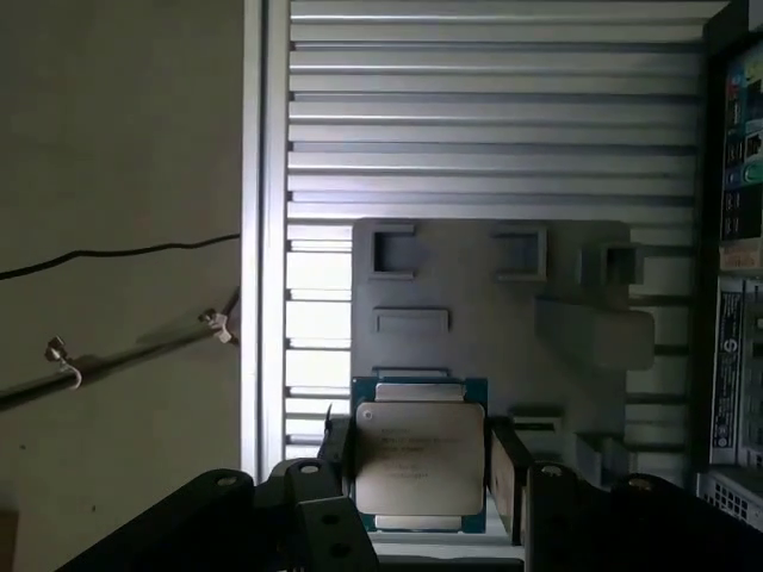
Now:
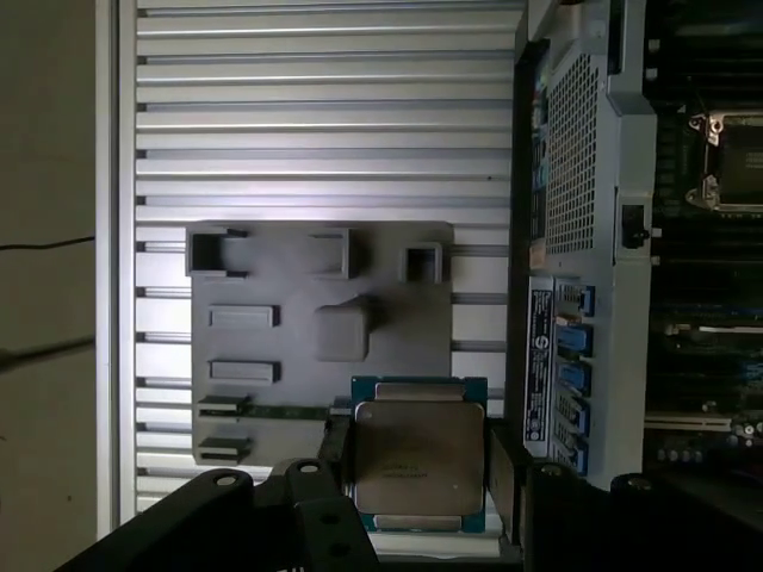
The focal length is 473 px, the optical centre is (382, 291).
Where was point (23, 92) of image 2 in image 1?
[48, 87]
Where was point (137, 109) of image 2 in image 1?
[289, 97]
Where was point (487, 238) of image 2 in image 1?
[665, 238]
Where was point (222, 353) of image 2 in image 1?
[388, 359]
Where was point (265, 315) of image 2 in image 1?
[439, 318]
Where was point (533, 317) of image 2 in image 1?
[722, 320]
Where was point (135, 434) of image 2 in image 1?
[283, 447]
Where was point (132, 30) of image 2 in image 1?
[285, 14]
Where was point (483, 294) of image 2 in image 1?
[661, 296]
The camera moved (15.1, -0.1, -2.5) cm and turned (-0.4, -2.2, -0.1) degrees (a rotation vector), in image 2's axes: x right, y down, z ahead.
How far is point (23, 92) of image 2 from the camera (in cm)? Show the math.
Match in image 1: (48, 87)
Lens distortion: small
With the camera's turn undone = (48, 87) rotated by (0.4, 2.2, 0.1) degrees = (74, 88)
Shift in x = 74 - 23 = 51 px
Pixels from centre = 74 - 382 = -308 px
Depth = (focal length * move right - pixels from centre * move ahead) / shift = (473 * 15.1 - (-308) * (-2.5)) / 51 = (7142.3 - 770) / 51 = 6372.3 / 51 = 124.9 cm
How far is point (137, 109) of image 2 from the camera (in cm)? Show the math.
Match in image 1: (289, 97)
Lens distortion: small
With the camera's turn undone = (289, 97) rotated by (0.4, 2.2, 0.1) degrees = (308, 94)
Shift in x = 308 - 137 = 171 px
Pixels from centre = 308 - 382 = -74 px
Depth = (focal length * move right - pixels from centre * move ahead) / shift = (473 * 15.1 - (-74) * (-2.5)) / 171 = (7142.3 - 185) / 171 = 6957.3 / 171 = 40.7 cm
